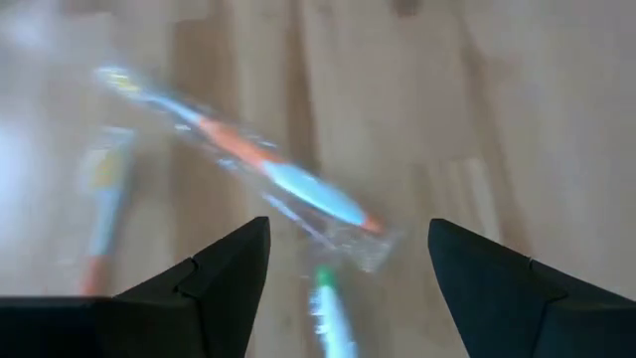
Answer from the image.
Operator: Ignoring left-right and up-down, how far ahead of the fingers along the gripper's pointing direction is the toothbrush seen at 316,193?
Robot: around 6.4 centimeters
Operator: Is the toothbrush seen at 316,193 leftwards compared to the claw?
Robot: yes
